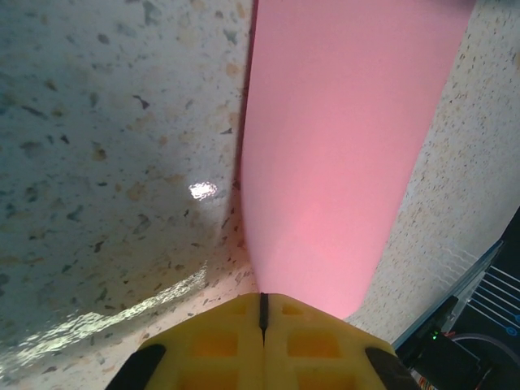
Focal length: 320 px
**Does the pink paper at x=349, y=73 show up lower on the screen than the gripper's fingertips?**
No.

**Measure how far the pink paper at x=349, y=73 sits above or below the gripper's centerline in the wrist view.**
6.2 cm up.

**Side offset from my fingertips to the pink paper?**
2.5 cm right.

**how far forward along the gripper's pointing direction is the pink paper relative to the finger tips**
3.3 cm.

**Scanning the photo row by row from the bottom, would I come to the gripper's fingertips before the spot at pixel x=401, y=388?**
No.

